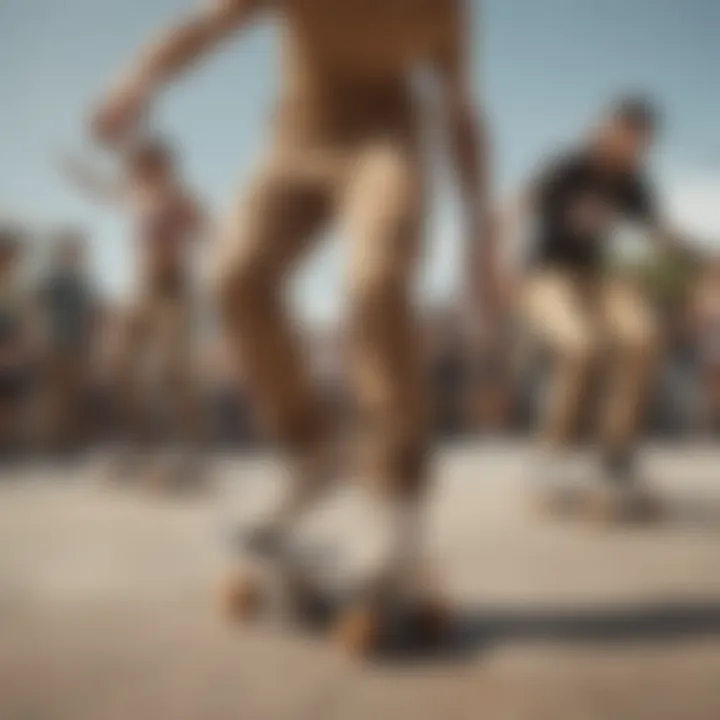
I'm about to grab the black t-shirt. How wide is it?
Around 0.50 meters across.
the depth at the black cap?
Around 4.39 meters.
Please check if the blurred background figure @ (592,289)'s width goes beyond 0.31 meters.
yep
